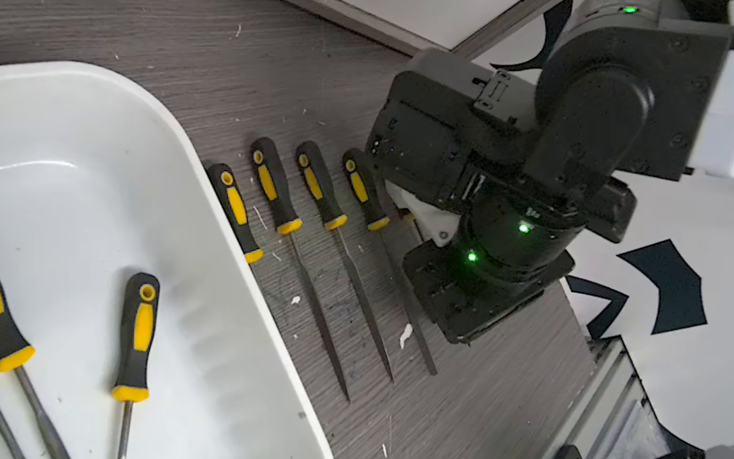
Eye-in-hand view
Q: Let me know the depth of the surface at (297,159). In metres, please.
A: About 0.425 m
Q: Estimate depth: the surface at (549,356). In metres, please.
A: About 0.612 m
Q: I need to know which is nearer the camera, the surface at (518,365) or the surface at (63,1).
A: The surface at (63,1)
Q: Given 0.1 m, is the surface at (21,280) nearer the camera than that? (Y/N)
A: N
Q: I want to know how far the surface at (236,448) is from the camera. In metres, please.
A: About 0.297 m
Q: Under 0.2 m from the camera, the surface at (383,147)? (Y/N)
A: N
